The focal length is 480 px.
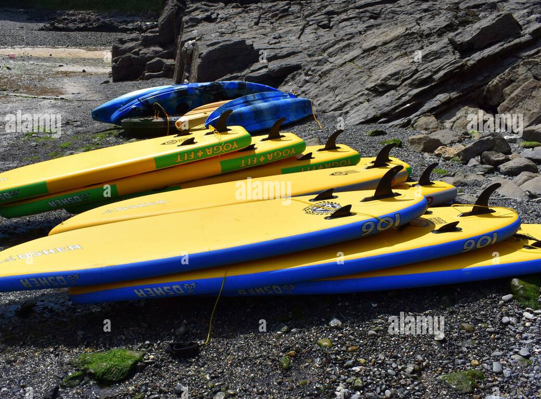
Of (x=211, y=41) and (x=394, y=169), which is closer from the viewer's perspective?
(x=394, y=169)

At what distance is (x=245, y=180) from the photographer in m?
6.02

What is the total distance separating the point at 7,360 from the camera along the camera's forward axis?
3.41 meters

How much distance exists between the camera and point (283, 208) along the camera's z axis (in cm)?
471

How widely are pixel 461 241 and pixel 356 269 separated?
3.22 feet

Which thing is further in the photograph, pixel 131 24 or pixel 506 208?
pixel 131 24

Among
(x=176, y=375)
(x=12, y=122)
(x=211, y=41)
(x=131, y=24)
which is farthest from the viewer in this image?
(x=131, y=24)

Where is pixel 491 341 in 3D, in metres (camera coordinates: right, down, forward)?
(1.62, 1.04, 3.54)

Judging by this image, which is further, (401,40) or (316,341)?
(401,40)

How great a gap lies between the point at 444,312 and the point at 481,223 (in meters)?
1.04

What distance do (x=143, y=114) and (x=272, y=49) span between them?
4922 mm

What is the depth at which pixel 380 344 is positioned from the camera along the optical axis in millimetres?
3520

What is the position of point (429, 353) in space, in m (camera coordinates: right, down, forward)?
(1.14, 1.10, 3.45)

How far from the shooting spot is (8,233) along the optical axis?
5612 mm

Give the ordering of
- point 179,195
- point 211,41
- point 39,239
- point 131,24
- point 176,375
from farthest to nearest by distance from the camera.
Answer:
1. point 131,24
2. point 211,41
3. point 179,195
4. point 39,239
5. point 176,375

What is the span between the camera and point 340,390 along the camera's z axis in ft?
10.3

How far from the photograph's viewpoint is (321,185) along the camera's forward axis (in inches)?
217

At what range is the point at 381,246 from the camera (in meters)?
4.14

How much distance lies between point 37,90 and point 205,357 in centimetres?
1300

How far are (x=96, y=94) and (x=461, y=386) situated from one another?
13086 millimetres

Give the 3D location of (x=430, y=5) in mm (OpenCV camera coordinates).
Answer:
(3987, -4822, 12272)

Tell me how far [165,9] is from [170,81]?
495cm

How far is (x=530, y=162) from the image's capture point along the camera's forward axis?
6.57 m
